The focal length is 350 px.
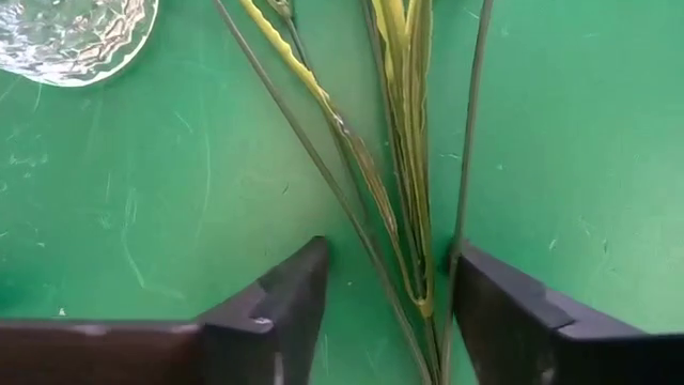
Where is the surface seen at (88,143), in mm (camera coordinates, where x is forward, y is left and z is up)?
(107, 80, 16)

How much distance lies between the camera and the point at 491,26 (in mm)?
106

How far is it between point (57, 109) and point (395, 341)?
12.8cm

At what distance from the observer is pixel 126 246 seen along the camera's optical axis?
10.6 centimetres

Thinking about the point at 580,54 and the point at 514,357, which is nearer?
the point at 514,357

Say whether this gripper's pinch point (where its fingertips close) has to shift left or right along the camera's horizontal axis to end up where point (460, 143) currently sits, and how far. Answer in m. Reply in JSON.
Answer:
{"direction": "right", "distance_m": 0.025}

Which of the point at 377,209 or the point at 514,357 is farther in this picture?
the point at 377,209

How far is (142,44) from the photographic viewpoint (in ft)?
0.347

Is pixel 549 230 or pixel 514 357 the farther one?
pixel 549 230

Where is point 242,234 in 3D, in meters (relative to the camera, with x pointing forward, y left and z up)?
(0.106, 0.032, -0.012)

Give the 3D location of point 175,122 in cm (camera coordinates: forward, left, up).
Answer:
(10.7, 5.2, 2.3)

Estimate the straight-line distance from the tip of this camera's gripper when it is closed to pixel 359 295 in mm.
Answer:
13

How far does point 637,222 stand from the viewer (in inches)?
4.10

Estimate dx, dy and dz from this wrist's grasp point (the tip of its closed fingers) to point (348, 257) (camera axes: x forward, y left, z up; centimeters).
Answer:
(-0.4, 0.9, 0.1)

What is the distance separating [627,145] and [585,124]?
15mm

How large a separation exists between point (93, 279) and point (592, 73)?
6.67 inches

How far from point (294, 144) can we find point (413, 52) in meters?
0.044

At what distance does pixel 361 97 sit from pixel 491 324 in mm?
71

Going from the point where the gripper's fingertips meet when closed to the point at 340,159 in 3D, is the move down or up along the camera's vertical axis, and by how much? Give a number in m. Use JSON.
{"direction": "up", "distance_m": 0.030}

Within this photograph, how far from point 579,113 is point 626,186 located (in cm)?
2.7

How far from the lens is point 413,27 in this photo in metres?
0.098

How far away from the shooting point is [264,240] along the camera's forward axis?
105mm

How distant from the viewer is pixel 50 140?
0.109 metres

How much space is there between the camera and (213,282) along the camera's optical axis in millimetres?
107

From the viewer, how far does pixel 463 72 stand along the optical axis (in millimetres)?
106
